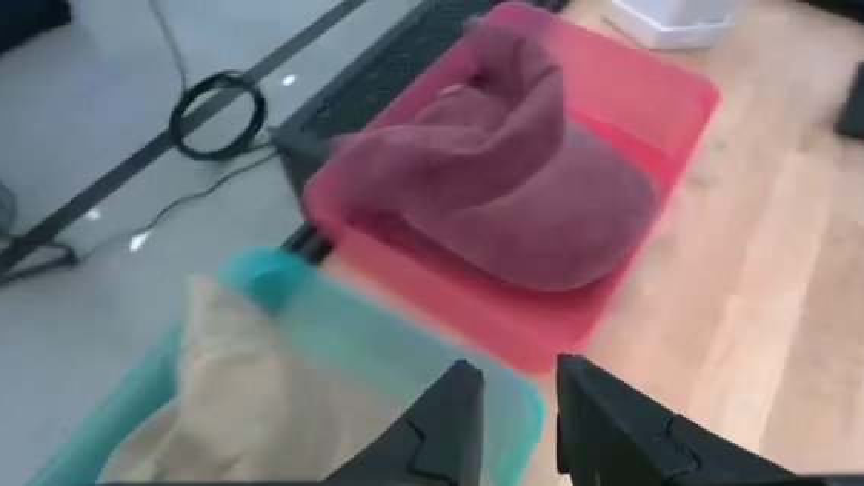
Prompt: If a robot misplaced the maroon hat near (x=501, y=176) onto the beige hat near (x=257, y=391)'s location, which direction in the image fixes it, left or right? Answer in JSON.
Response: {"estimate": "right"}

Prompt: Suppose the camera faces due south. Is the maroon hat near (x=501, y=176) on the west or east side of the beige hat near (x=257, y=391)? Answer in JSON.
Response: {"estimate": "west"}

